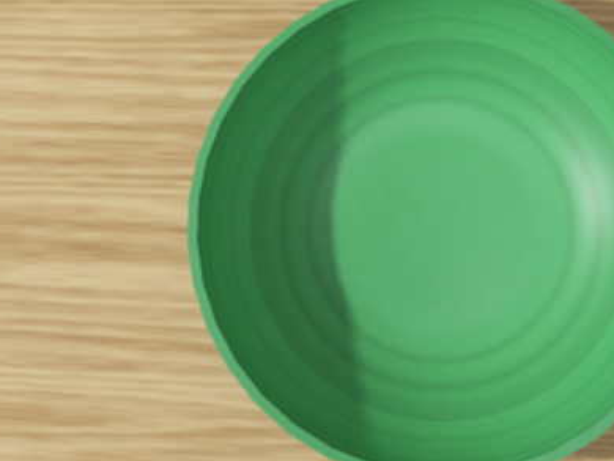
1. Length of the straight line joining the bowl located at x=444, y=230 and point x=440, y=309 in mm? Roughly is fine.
25 mm
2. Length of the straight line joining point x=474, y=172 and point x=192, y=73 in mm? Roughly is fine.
105 mm
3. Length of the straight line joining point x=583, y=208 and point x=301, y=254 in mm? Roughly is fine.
91 mm
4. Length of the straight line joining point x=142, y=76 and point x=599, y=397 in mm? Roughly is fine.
184 mm
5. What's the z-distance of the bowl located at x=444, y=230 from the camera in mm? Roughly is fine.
247 mm
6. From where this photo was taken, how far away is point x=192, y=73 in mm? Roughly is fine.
271 mm
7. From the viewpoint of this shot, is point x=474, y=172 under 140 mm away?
no
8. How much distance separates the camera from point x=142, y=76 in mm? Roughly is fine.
275 mm
